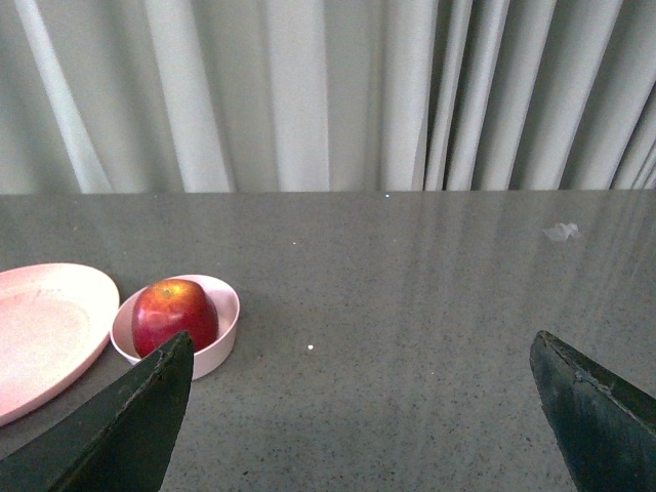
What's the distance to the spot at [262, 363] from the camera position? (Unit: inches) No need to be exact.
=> 16 inches
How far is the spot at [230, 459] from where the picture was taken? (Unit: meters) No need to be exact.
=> 0.31 meters
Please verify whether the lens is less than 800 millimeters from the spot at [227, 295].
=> yep
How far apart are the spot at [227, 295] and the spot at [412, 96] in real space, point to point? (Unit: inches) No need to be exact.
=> 16 inches
